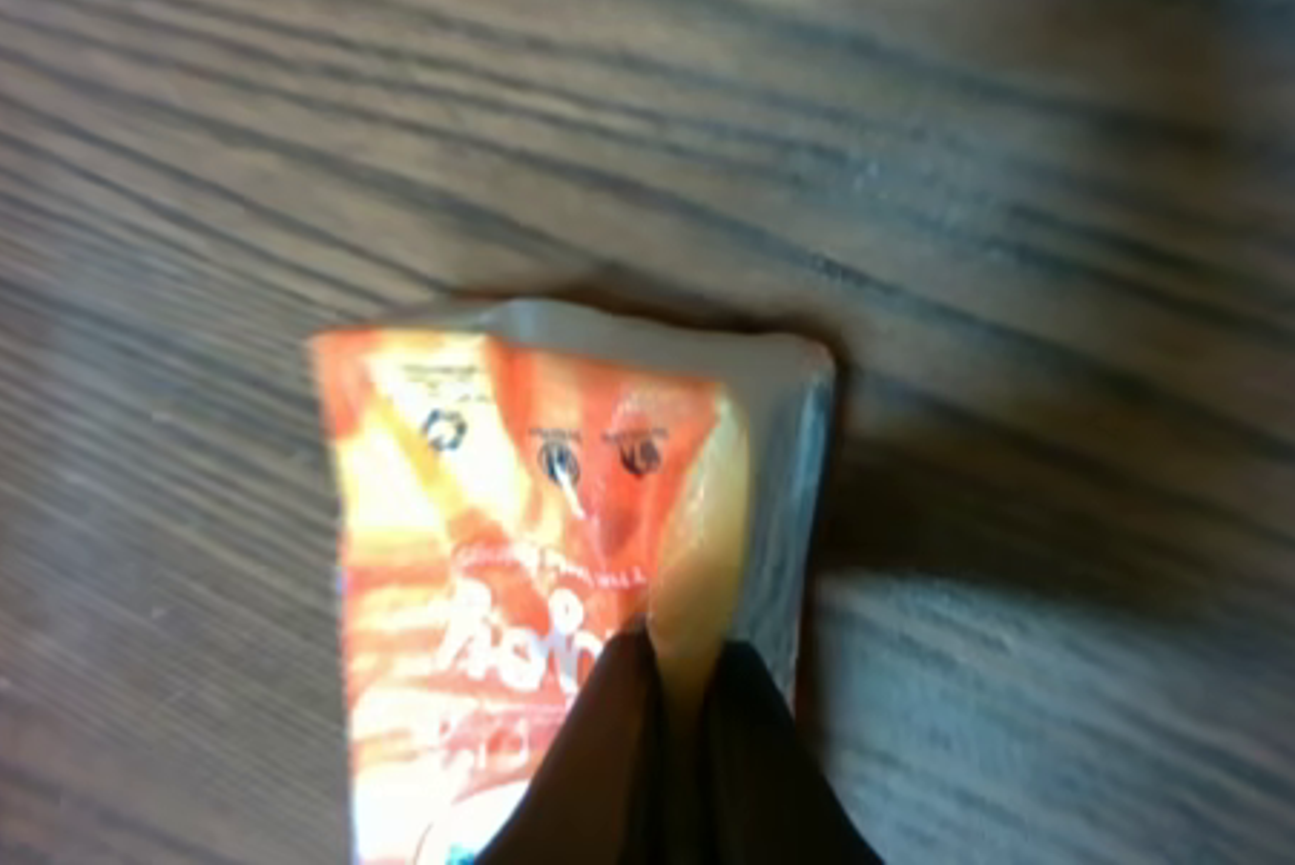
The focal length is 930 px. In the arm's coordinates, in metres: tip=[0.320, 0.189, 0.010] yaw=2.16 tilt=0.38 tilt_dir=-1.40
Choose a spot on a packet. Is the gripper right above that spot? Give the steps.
Packet: pixel (578, 449)
Spot straight below the gripper: (693, 685)
Offset right in the picture ≈ -0.014 m
Offset up in the picture ≈ 0.022 m
Picture right, in the arm's axes = (cos(yaw), sin(yaw)) = (cos(2.16), sin(2.16)) = (-0.556, 0.831)
Picture up, in the arm's axes = (-sin(yaw), cos(yaw)) = (-0.831, -0.556)
Move = offset right * picture right + offset up * picture up = -0.014 * (-0.556, 0.831) + 0.022 * (-0.831, -0.556) = (-0.010, -0.024) m
New position = tip + move = (0.320, 0.189) + (-0.010, -0.024) = (0.310, 0.165) m
Length of the move = sqrt((-0.010)^2 + (-0.024)^2) = 0.026 m
Lined up (within 0.02 m)? 0.026 >= 0.02, so no
